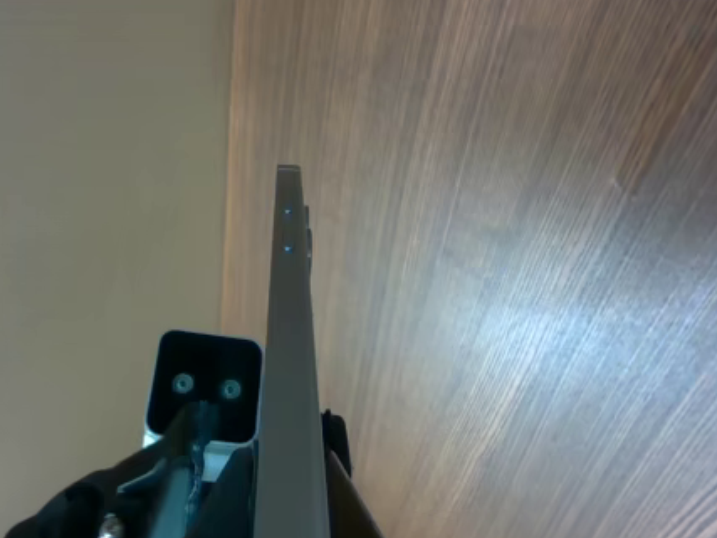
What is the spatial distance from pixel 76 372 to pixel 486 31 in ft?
1.750

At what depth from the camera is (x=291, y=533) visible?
2.55 inches

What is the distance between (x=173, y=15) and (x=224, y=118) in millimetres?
123

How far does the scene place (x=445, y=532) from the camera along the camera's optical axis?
0.560m

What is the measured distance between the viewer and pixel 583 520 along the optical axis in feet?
1.453

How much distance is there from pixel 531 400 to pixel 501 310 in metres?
0.076

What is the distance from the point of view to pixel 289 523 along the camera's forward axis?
6.6cm

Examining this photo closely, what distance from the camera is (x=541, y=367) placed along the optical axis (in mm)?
423

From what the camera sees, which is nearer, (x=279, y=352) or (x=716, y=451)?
(x=279, y=352)

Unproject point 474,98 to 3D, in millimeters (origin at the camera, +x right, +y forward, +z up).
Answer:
(78, 390, 118)

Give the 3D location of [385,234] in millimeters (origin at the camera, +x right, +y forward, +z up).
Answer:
(22, 485, 30)

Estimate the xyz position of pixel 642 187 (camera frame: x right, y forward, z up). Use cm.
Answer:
(16.3, 34.0, 4.7)

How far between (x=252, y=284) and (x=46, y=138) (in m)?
0.290

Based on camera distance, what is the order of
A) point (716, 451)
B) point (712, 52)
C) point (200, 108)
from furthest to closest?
point (200, 108), point (716, 451), point (712, 52)

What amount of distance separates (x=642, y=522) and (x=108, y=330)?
52.9 cm

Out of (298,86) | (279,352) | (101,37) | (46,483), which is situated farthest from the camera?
(46,483)

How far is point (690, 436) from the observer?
14.47 inches

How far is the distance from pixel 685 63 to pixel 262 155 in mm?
373

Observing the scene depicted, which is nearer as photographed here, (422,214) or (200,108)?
(422,214)

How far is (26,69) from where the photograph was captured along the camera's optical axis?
1.313ft

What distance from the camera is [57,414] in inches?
23.33

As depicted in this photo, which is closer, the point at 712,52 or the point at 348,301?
the point at 712,52

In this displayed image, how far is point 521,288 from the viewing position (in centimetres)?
41.4
